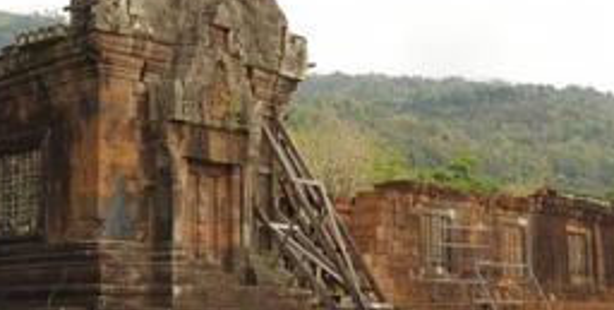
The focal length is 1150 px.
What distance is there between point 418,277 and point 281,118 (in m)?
4.94

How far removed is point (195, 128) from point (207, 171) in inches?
25.5

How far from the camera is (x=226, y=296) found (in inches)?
512

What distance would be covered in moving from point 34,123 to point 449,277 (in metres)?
8.94

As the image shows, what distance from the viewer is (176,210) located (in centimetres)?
1308

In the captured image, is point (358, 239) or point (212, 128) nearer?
point (212, 128)

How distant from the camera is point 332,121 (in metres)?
48.4

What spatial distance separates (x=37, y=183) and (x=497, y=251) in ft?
35.1

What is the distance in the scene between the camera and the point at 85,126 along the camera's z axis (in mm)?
13041

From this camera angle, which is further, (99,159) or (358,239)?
(358,239)

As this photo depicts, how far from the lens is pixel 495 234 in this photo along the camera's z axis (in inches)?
860

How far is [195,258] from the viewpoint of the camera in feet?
43.7

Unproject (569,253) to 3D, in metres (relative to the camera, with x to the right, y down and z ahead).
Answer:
(5.46, 2.08, 24.57)

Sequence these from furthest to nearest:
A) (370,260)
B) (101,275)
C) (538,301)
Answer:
(538,301)
(370,260)
(101,275)

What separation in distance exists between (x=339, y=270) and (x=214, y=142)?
2.62 meters

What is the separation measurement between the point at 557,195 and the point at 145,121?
12.9m

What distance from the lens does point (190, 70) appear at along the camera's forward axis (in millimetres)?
13407

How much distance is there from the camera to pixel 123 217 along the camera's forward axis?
42.8 ft

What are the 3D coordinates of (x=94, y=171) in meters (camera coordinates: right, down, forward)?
(-2.41, 0.18, 12.89)

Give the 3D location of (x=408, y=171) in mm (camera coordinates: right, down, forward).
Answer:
(3936, 677, 45482)

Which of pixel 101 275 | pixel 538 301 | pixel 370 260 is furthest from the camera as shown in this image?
pixel 538 301

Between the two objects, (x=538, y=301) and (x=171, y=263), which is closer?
(x=171, y=263)

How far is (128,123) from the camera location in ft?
43.3
